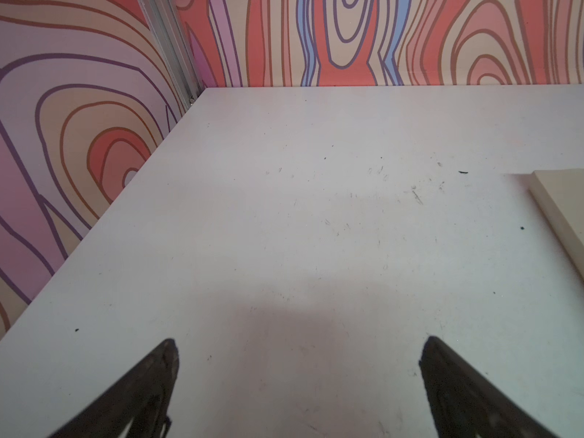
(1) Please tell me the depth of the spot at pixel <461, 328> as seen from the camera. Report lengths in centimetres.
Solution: 15 cm
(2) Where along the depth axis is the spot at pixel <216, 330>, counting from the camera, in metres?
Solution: 0.17 m
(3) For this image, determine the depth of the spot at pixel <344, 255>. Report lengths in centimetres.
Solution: 20 cm
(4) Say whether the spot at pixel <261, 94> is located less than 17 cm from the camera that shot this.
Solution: no
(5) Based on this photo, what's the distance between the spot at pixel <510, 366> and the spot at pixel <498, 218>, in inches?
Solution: 4 in
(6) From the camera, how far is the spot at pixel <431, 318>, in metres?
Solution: 0.16 m
